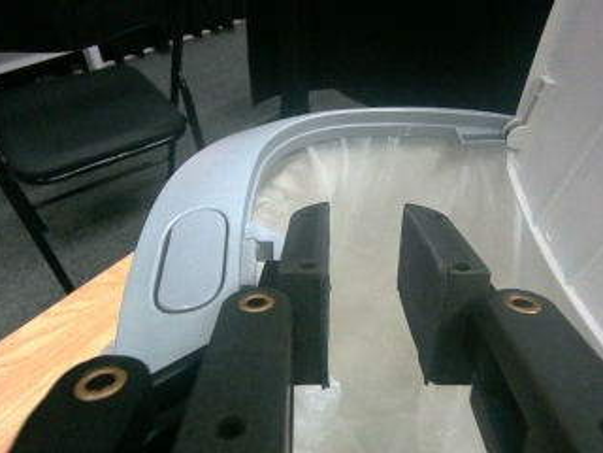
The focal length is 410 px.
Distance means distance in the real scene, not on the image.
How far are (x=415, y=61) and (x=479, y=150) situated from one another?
3.575ft

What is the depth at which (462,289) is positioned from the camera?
74mm

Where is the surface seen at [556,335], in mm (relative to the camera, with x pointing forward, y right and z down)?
(60, 39, 17)

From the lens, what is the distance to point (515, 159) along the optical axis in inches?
7.82

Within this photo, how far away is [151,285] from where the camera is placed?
0.415 feet

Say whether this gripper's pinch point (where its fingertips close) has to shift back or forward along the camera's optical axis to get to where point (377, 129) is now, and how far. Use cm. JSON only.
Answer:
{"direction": "forward", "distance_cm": 9.1}

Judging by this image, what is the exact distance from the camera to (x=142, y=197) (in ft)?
4.586

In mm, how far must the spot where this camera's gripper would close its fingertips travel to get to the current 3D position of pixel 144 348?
67

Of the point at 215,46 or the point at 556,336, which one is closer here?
the point at 556,336

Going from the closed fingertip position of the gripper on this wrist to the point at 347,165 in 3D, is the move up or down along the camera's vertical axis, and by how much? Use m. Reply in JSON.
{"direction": "up", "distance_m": 0.034}

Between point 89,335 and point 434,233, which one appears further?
point 89,335

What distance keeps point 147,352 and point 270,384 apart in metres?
0.067

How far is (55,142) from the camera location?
887 mm

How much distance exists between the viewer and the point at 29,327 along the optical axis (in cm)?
39.4

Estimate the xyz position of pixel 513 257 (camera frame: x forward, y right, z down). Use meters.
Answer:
(0.214, 0.115, 0.017)

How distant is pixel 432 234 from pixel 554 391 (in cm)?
4.4

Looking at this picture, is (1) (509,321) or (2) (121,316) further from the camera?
(2) (121,316)

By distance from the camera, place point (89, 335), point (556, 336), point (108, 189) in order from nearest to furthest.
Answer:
point (556, 336) < point (89, 335) < point (108, 189)

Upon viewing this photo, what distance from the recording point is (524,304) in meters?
0.068

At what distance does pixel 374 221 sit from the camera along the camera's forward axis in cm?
24.2

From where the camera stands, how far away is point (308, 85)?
148.3 centimetres

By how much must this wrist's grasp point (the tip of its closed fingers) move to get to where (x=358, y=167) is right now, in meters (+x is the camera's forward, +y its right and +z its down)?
(0.103, 0.013, -0.033)

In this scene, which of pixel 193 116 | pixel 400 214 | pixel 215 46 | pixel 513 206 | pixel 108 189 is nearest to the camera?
pixel 513 206

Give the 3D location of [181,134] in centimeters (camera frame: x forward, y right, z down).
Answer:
(99.1, -28.2, -21.7)

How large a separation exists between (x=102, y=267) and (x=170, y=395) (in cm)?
126.0

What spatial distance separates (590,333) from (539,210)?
58 millimetres

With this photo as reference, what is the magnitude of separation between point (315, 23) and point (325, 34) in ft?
0.153
